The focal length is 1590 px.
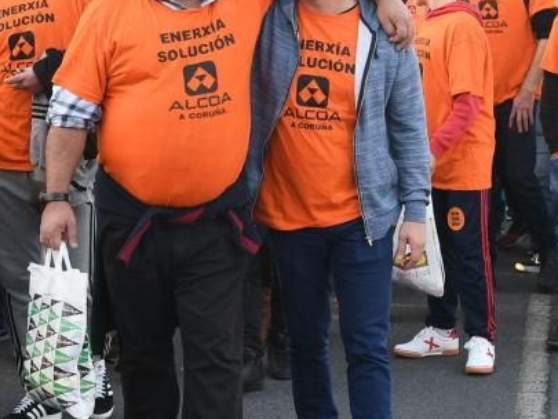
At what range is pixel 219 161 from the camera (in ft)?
16.6

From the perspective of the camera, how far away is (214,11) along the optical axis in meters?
5.11

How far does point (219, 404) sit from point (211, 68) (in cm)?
111

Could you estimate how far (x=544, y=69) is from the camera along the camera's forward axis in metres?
7.58

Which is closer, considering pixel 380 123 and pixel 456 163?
pixel 380 123

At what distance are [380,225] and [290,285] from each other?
393 millimetres

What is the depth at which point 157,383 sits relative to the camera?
542 centimetres

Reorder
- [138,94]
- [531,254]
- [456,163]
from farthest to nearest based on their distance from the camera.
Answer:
[531,254] → [456,163] → [138,94]

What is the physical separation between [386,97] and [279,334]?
2381 millimetres

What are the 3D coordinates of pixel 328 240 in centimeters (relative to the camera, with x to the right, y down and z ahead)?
(17, 11, 540)

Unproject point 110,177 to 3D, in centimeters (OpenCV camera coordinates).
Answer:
(-54, -11, 519)

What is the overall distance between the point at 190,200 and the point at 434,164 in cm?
247

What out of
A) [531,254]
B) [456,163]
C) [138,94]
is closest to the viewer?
[138,94]

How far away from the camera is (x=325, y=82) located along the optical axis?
529cm

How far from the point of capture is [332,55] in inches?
208

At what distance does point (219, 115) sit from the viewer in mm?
5063

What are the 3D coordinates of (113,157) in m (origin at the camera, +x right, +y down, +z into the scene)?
(-0.53, -0.17, 5.11)

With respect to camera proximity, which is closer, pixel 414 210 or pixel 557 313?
pixel 414 210

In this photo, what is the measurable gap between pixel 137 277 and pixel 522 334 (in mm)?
3292

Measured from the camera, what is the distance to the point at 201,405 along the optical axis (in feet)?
17.2

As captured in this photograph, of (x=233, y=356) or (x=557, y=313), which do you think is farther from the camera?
(x=557, y=313)

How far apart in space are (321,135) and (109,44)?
0.78 meters

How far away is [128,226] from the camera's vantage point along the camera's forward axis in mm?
5171
